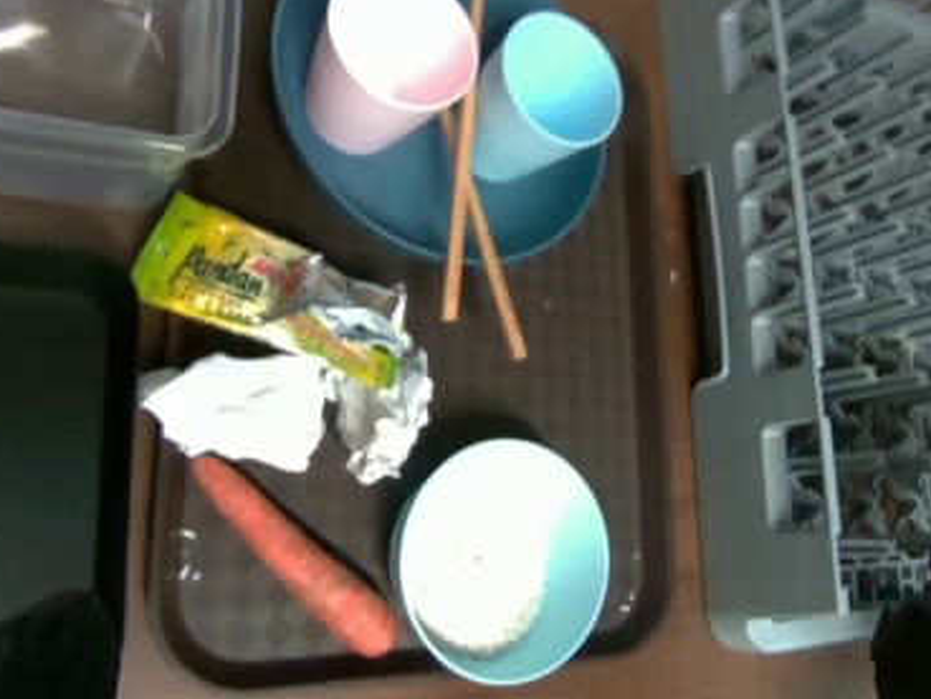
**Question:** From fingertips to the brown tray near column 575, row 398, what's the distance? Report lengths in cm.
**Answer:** 41.4 cm

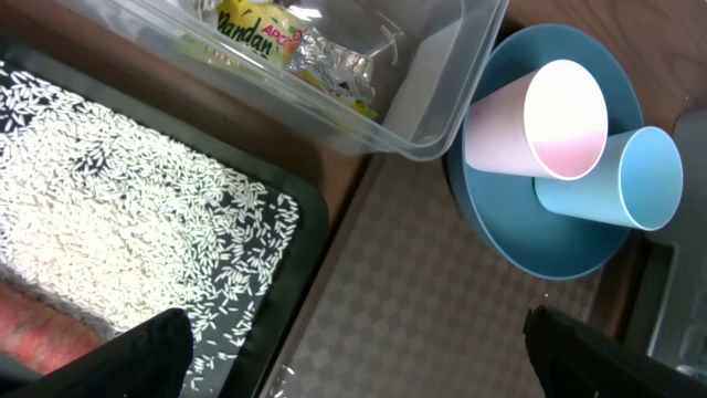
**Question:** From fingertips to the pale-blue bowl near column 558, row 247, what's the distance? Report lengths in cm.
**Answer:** 28.6 cm

